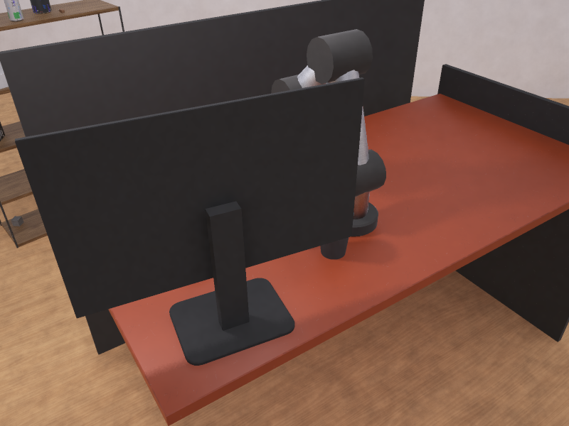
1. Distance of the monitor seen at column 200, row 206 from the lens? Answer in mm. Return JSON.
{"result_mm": 829}
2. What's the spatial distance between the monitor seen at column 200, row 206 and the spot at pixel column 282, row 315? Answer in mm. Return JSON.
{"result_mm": 308}
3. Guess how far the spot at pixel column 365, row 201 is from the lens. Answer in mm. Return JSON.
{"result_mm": 1209}
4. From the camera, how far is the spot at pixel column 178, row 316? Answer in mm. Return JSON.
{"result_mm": 1002}
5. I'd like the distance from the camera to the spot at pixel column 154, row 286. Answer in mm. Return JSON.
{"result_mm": 877}
